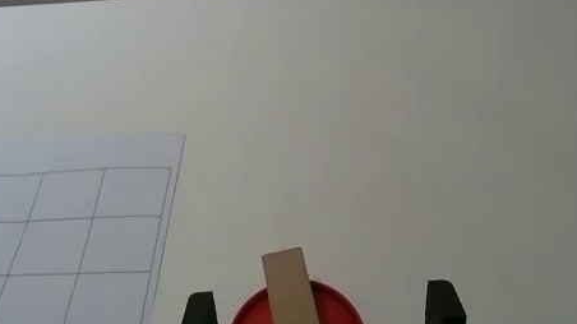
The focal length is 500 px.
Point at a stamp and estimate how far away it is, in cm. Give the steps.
Pixel: (292, 311)
Endpoints: (272, 317), (315, 308)
Apparent span = √((315 - 272)² + (317 - 308)²) = 44 px
Real span ≈ 1.9 cm
Distance = focal length · real span / apparent span = 500 · 1.9 / 44 = 21.6 cm
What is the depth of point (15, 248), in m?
0.283
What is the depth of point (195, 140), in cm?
31.8
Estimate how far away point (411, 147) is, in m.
0.307
